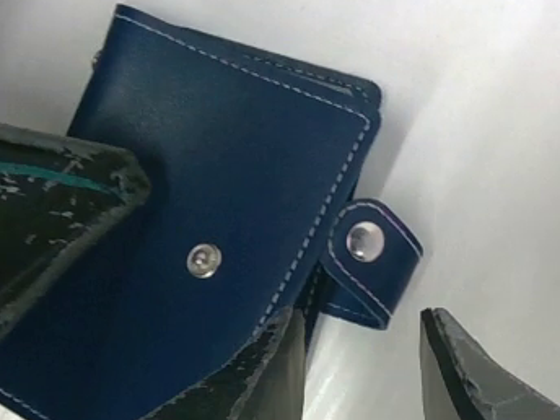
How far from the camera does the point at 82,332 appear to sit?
0.178 metres

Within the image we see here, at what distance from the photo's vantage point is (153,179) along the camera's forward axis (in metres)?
0.180

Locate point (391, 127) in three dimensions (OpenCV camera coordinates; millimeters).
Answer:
(31, -23, 193)

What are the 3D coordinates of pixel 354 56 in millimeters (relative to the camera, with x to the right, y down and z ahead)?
(21, -42, 195)

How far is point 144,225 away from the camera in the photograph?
0.586 feet

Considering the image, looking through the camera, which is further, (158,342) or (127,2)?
(127,2)

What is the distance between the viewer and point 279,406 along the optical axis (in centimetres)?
11.1

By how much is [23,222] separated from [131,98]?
0.049 meters

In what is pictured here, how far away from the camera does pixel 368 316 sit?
18.6cm

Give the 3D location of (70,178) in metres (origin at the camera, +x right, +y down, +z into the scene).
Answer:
(-0.044, -0.007, 0.158)

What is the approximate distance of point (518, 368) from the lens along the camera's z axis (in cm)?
18.7

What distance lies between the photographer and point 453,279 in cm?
19.0

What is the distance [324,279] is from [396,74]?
6.0 centimetres

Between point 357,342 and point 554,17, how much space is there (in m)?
0.106

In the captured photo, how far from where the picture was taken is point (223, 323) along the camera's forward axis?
0.173 metres

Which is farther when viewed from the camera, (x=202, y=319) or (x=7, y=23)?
(x=7, y=23)

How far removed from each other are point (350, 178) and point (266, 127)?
0.025 metres

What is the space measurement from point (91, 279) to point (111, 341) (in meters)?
0.016

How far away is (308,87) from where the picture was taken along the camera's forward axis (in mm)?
178
